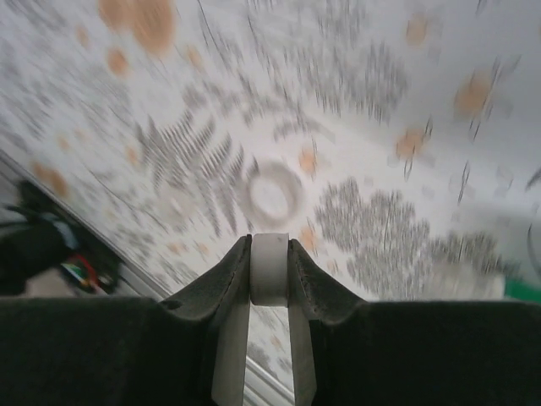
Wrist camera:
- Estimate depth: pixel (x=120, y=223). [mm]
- About 363 mm.
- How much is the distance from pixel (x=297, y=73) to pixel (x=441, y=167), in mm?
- I'd say 97 mm.
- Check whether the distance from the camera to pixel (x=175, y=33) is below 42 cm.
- Yes.
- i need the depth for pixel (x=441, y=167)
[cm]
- About 17.5 cm from the camera.
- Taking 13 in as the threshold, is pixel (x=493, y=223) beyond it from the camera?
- No.
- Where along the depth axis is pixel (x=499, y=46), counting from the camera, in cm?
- Depth: 14.5 cm.
